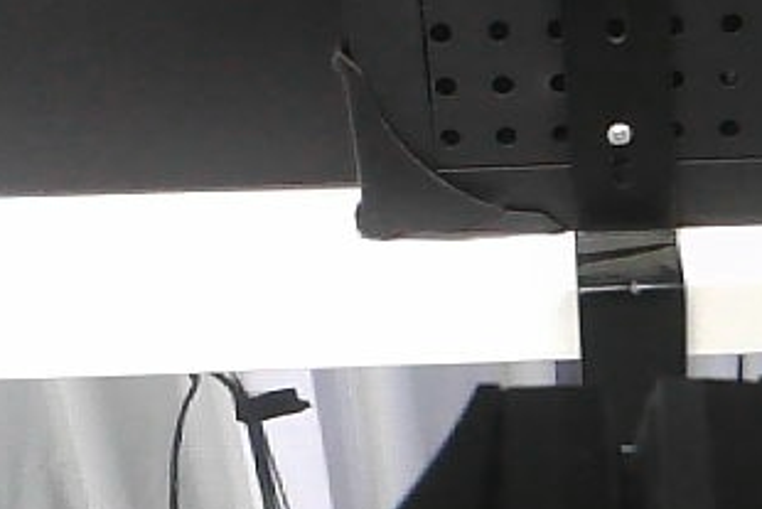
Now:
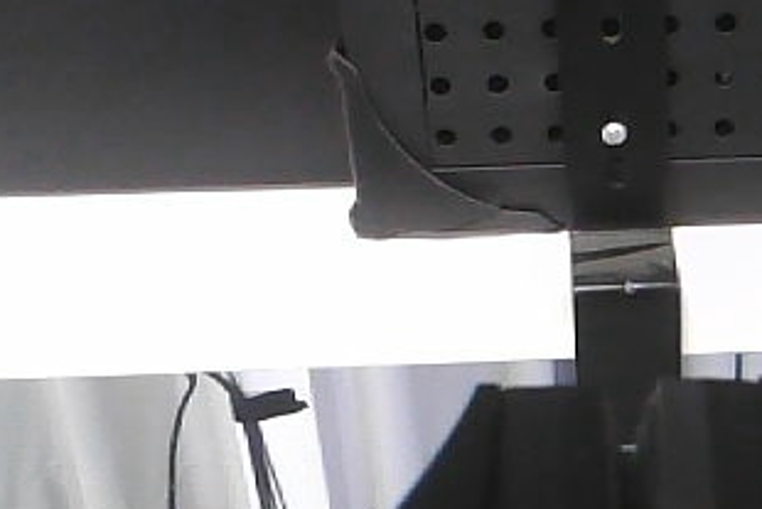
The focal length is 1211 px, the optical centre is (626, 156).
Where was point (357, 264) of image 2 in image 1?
[362, 265]
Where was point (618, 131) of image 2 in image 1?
[623, 132]
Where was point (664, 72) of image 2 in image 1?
[670, 73]
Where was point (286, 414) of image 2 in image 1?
[289, 414]
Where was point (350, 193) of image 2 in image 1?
[355, 193]
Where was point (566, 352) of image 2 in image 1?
[570, 353]
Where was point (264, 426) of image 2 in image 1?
[267, 426]
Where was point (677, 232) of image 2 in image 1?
[682, 233]
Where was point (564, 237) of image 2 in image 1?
[569, 238]
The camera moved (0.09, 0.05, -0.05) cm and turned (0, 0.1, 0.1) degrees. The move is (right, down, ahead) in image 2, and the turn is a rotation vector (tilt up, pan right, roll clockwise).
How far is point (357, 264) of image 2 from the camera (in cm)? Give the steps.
In image 1: (362, 265)
Lens distortion: small
With the camera's turn undone = (362, 265) rotated by (0, -0.1, -0.1) degrees = (360, 266)
Shift in x = 360 − 357 = 3 px, too small to triangulate
Estimated depth ≈ 35.5 cm
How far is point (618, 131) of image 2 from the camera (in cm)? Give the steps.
In image 1: (623, 132)
Lens distortion: small
With the camera's turn undone = (623, 132) rotated by (0, -0.1, -0.1) degrees = (621, 132)
Shift in x = 621 − 618 = 3 px, too small to triangulate
Estimated depth ≈ 34.2 cm
